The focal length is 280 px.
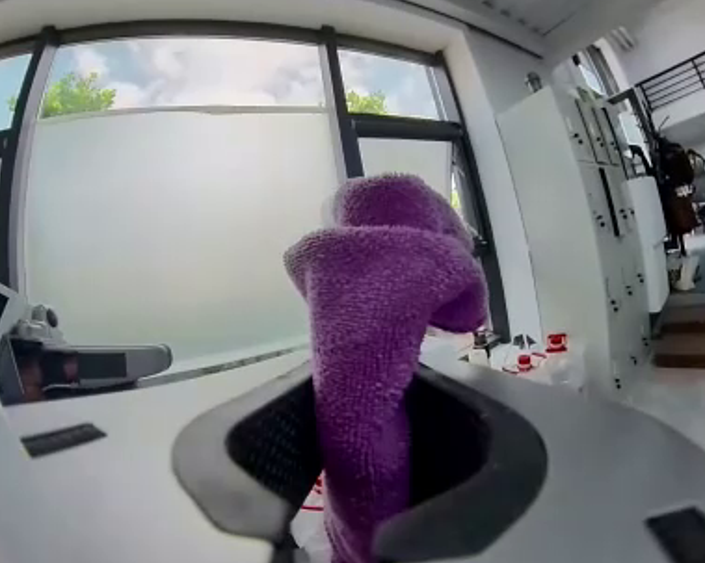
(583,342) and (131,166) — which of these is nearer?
(131,166)

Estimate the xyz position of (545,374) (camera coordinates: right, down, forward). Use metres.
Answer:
(0.928, 0.499, 1.227)

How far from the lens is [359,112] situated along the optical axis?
1413 millimetres

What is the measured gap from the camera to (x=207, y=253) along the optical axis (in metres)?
1.223

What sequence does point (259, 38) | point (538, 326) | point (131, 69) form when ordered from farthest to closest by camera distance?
point (538, 326), point (259, 38), point (131, 69)

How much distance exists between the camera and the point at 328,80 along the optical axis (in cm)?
134.0

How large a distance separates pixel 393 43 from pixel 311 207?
137.1 centimetres

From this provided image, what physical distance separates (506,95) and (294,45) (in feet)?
4.916

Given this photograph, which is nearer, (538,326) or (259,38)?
(259,38)

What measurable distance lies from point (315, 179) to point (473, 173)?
1079mm

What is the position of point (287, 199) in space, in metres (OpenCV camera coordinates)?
(-0.333, -0.402, 1.356)

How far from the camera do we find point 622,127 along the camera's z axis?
1498 mm

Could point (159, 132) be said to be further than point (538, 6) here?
No

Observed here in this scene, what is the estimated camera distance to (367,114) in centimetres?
142.2

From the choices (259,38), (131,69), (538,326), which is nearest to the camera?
(131,69)

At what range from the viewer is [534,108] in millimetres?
1170

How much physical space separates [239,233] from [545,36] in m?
3.192

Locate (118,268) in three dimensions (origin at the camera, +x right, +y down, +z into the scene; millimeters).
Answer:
(-1036, -7, 1068)

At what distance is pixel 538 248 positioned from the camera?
1.431m

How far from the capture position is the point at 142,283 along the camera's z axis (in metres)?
1.115

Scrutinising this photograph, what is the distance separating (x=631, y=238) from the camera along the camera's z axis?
131.2 cm

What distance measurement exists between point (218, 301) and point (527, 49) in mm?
3087

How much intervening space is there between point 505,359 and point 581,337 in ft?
1.437
